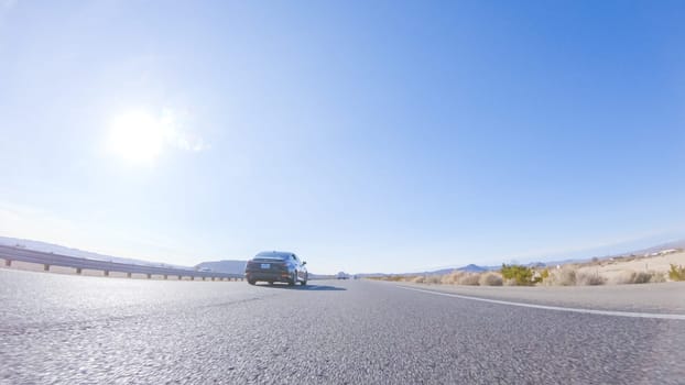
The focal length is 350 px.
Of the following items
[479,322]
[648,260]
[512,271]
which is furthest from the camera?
[648,260]

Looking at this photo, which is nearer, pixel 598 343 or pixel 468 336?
pixel 598 343

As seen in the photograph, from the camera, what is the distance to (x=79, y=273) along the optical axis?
16375mm

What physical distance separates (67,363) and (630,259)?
6116 centimetres

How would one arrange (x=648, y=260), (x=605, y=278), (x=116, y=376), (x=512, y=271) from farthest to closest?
(x=648, y=260), (x=512, y=271), (x=605, y=278), (x=116, y=376)

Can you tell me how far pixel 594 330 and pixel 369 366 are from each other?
210 cm

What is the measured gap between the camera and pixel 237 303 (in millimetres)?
5273

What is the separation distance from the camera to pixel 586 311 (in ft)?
13.1

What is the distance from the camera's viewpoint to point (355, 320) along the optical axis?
3727 mm

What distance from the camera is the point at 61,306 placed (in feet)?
12.1

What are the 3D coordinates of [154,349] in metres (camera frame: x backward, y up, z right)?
(-2.08, -0.94, -1.12)

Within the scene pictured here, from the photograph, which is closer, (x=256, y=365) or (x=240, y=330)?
(x=256, y=365)

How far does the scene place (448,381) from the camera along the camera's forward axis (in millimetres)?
1573

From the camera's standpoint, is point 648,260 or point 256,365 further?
point 648,260

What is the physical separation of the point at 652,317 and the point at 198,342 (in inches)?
156

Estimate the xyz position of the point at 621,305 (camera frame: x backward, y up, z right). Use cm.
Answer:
(-450, -146, 361)

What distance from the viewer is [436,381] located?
1576 mm

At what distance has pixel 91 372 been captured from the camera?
62.1 inches

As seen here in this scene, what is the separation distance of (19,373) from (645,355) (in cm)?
309

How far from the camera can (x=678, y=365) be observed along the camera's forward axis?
168 cm

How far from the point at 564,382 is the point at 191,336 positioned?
7.69 feet

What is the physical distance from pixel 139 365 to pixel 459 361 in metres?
1.67

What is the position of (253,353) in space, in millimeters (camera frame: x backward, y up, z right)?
(-2062, -955, -525)
